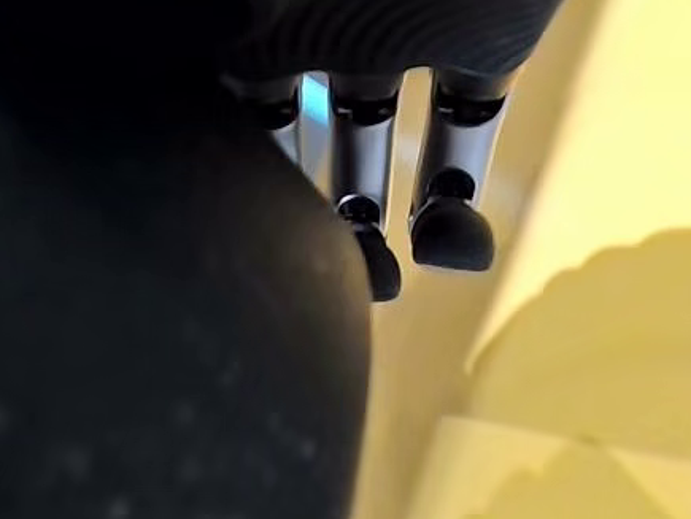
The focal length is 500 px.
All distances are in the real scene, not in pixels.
Q: Measure how far point 445,143 and point 326,291 are from each other. A rough figure will do.
A: 8 centimeters
Q: Determine whether point 445,143 is located at a distance greater than 5.4 centimeters from the camera.
A: yes
Q: the depth at point 640,348? A rough figure will do.
A: 17 centimeters
Q: the depth at point 326,291? A rough figure will do.
A: 7 centimeters
Q: what is distance of point 280,208 to the camera
A rough figure will do.
A: 6 centimeters
